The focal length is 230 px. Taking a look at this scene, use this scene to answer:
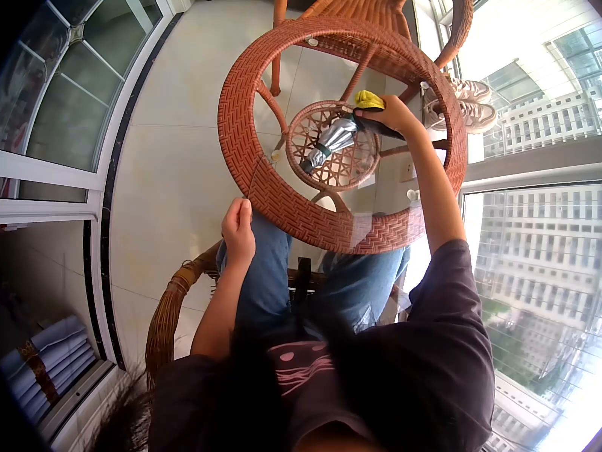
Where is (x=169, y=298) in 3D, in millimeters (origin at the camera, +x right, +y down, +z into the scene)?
(-235, 128, 349)

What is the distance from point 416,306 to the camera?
27.0cm

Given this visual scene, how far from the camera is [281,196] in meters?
0.39

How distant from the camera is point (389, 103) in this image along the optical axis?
1.158ft

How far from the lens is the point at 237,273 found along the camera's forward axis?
0.36m

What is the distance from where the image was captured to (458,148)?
0.42 meters

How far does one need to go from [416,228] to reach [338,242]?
0.17m

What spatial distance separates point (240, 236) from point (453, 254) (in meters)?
0.32

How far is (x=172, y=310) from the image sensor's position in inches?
13.35

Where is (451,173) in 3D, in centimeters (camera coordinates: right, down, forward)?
(32.7, -11.5, 42.0)

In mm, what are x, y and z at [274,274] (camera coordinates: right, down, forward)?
(-53, 95, 447)

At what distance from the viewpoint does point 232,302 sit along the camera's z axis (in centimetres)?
34.9

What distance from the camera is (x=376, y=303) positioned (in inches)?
17.89

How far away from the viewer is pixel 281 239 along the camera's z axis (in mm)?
448

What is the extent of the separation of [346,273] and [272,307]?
0.18 meters

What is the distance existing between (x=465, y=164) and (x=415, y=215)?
195 mm

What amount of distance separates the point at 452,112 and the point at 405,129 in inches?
8.94
